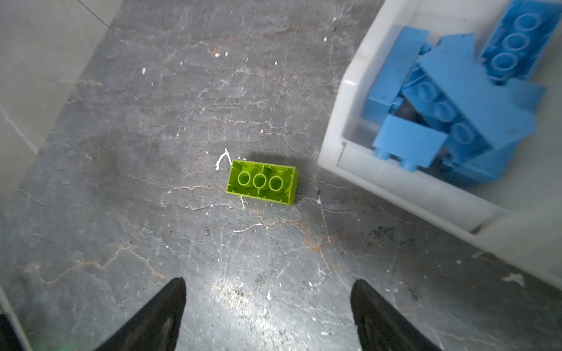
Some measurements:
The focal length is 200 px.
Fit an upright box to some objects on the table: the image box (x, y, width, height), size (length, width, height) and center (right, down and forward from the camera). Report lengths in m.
- green toy brick: [226, 160, 72, 45]; [0.067, 0.032, 0.022]; [-0.016, 0.006, 0.191] m

